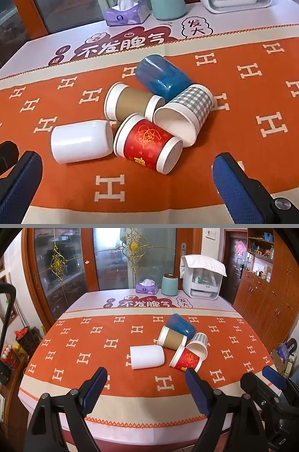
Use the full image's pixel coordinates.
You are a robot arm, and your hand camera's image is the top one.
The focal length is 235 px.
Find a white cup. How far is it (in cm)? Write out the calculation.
Location: (82, 145)
Edges: (78, 122), (85, 161)
Apparent size = √((85 - 78)² + (161 - 122)²) = 40 px
Actual size ≈ 6.5 cm
Depth = focal length × actual size / apparent size = 235 × 6.5 / 40 = 38.2 cm
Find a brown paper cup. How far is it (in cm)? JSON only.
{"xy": [132, 102], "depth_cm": 40.0}
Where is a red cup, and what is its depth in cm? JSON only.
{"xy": [148, 145], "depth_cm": 31.8}
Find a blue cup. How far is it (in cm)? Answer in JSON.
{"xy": [161, 76], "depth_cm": 43.6}
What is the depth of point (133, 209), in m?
0.305
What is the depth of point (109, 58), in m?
0.675
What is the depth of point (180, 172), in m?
0.331
